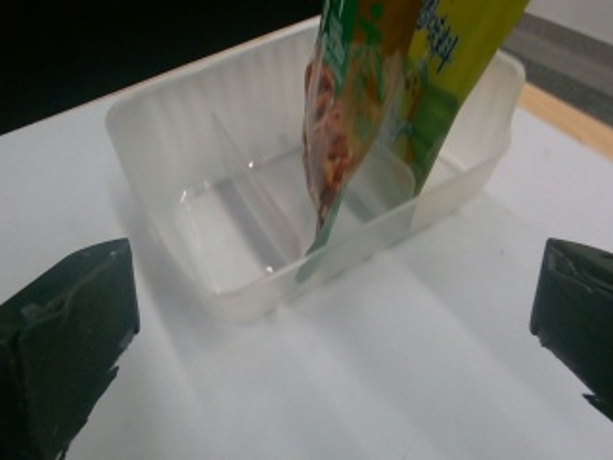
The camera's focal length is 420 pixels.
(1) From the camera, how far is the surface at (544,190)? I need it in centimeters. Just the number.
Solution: 30.9
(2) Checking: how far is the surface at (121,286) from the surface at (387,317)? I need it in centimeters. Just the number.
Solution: 20.0
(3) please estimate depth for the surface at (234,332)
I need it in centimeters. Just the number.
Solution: 25.7
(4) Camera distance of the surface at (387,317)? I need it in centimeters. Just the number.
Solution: 25.6
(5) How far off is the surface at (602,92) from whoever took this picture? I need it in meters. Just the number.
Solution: 1.394
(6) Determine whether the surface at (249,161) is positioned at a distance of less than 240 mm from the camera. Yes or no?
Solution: no
